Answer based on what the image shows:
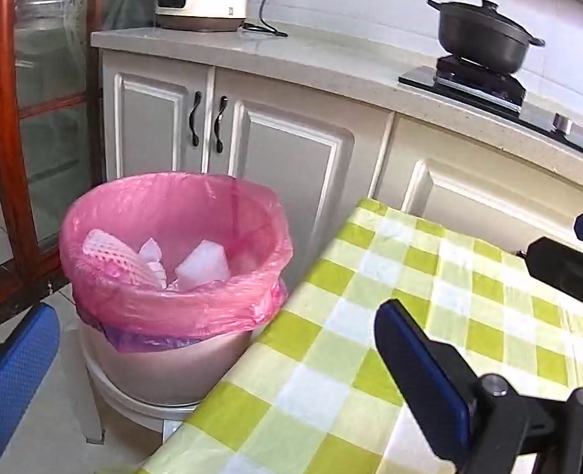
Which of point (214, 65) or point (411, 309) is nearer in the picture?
point (411, 309)

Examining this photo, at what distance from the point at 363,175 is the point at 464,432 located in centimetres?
66.2

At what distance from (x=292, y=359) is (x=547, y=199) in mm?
519

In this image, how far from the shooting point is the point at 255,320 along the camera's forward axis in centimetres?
36.9

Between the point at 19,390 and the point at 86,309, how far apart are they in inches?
10.53

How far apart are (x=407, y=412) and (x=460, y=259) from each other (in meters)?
0.30

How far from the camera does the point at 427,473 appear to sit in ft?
0.92

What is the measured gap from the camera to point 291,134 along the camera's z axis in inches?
28.91

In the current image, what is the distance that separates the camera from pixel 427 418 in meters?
0.09

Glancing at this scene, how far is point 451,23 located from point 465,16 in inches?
1.81

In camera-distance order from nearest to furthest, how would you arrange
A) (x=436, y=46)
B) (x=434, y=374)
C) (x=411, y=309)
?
(x=434, y=374) → (x=411, y=309) → (x=436, y=46)

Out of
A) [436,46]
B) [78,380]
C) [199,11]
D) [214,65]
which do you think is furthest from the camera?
[436,46]

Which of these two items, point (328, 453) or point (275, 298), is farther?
point (275, 298)

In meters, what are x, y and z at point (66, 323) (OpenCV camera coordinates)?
(-0.675, 0.284, 1.016)

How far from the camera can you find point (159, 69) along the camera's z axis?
79.0 cm

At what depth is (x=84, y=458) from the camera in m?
0.69

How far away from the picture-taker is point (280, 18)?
1.17 metres

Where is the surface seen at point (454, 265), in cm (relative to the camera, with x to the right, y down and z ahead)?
(24.9, 4.8, 54.8)

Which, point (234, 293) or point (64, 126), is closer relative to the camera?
point (234, 293)

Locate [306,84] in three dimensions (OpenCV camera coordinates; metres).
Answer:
(0.034, -0.267, 0.647)

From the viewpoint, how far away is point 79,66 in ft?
3.19

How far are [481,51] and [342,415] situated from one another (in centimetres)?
73.5

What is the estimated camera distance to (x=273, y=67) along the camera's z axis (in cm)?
65.7
